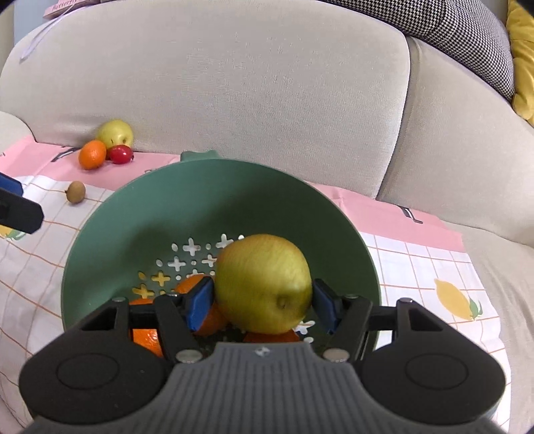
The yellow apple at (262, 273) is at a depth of 11.9 centimeters.
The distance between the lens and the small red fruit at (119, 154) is 30.8 centimeters.
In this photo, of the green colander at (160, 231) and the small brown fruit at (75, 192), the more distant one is the small brown fruit.
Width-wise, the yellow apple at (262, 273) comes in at 5.1 centimeters.
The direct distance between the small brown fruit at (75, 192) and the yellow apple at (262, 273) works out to 26.3 centimeters.
